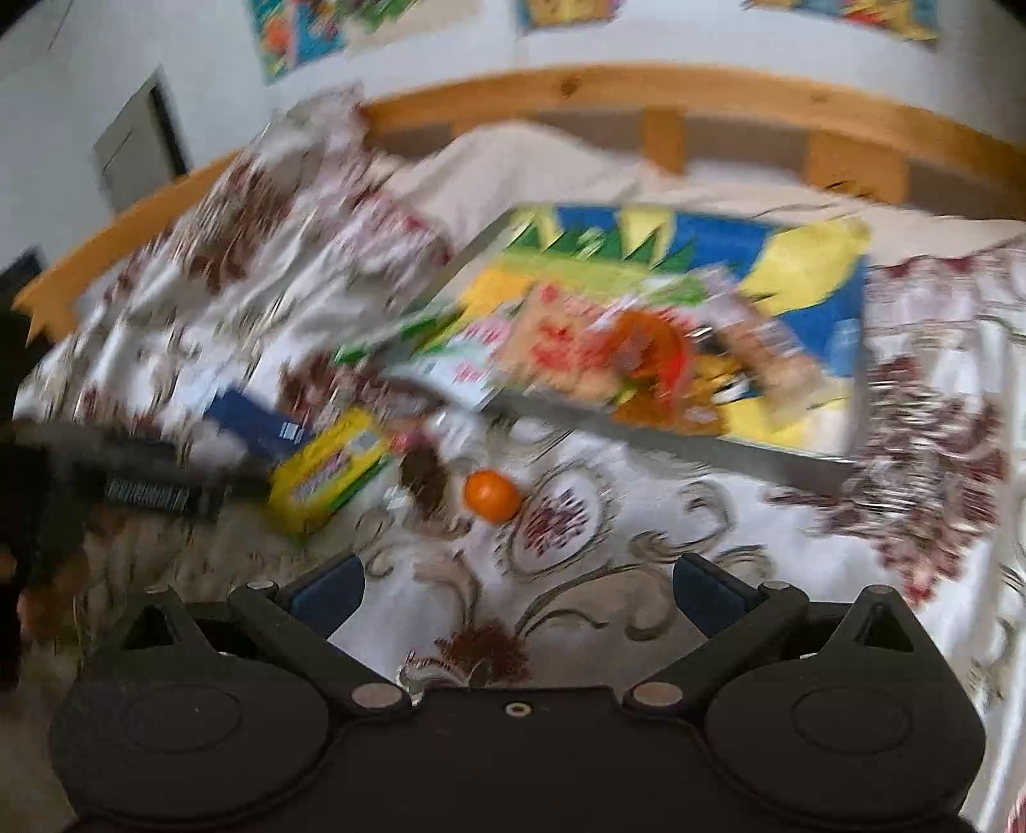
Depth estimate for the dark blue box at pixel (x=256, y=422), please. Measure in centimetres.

The dark blue box at pixel (x=256, y=422) sits about 33.0 centimetres away.

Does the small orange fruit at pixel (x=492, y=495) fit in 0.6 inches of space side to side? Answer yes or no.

no

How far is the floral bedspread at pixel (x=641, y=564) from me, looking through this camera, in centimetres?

Its depth is about 20.8 centimetres.

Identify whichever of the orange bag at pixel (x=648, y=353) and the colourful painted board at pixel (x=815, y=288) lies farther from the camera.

the colourful painted board

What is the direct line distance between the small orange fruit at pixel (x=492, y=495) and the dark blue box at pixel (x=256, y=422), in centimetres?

It comes to 20.1 centimetres.

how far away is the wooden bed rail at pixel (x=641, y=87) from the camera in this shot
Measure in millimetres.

The wooden bed rail at pixel (x=641, y=87) sits about 409 millimetres away.

